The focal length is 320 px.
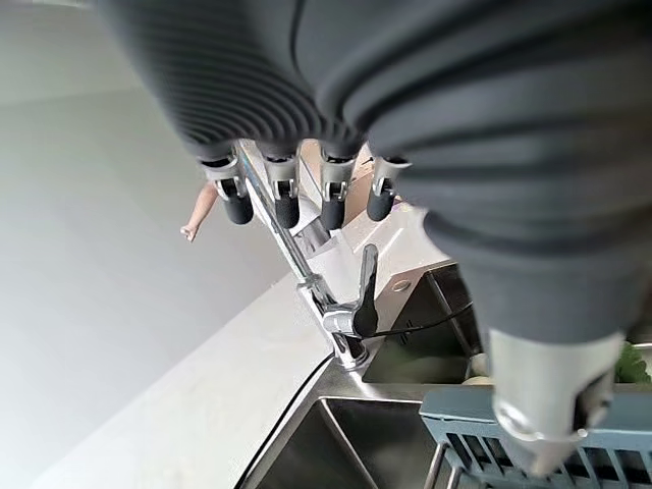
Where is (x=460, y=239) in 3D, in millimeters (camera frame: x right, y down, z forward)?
(28, -5, 69)

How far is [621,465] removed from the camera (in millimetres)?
219

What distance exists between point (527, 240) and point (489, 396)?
0.28 m

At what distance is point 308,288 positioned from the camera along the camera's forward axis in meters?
0.52

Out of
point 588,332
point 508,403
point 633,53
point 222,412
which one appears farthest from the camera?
point 222,412

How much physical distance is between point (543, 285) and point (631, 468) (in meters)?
0.26

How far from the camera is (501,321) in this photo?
0.07 m

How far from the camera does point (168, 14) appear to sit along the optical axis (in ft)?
0.17

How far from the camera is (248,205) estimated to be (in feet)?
0.54

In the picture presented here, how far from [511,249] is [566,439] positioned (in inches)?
2.32

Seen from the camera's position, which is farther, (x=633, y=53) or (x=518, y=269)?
(x=518, y=269)

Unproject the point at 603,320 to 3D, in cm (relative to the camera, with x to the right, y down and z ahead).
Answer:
(5.3, 1.1, 6.2)

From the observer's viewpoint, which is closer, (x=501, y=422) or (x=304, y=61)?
(x=304, y=61)

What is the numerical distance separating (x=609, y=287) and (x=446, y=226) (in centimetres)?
3.1

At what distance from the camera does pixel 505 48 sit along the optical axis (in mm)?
47

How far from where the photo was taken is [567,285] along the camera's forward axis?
2.40 inches

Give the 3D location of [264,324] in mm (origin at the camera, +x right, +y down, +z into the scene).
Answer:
(-200, 177, 940)

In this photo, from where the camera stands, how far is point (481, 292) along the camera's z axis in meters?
0.08

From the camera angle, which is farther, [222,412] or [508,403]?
[222,412]

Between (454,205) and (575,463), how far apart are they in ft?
0.95

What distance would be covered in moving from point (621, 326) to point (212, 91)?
0.10 meters

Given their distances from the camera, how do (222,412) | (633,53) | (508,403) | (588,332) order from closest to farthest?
1. (633,53)
2. (588,332)
3. (508,403)
4. (222,412)

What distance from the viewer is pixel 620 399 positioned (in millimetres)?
215
